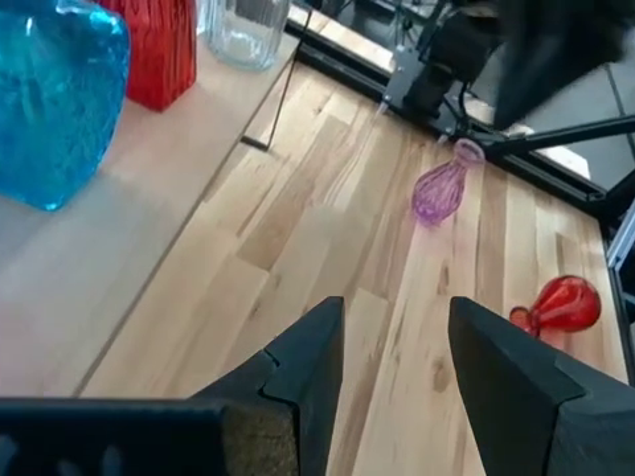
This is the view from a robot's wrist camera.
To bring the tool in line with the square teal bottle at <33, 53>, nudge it left.
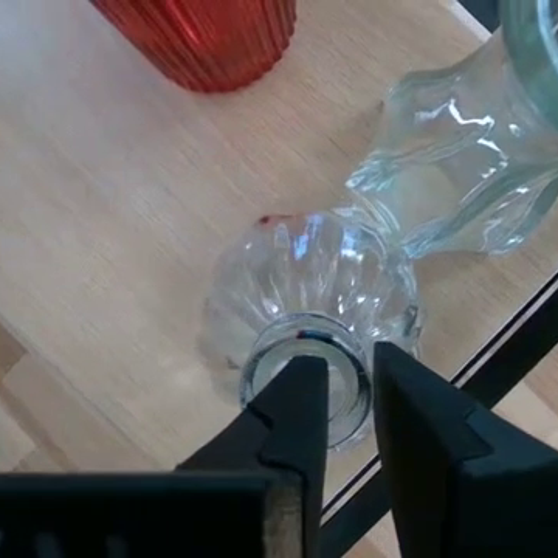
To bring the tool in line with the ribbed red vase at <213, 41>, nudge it left.
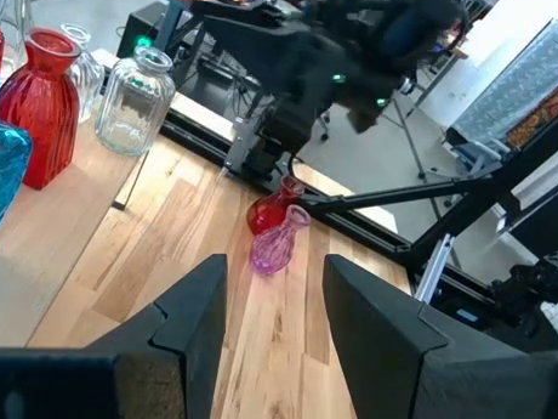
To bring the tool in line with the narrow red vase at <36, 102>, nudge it left.
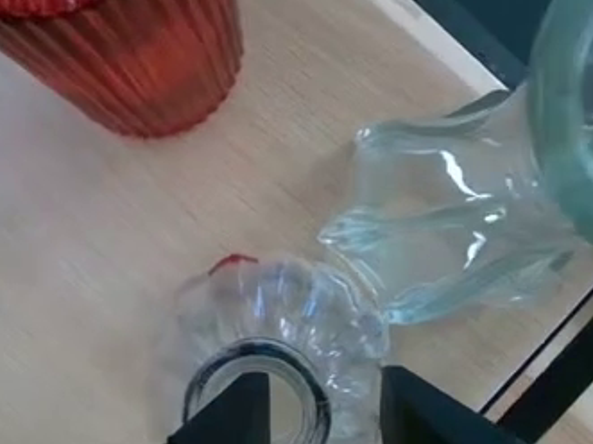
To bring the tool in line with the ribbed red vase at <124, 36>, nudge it left.
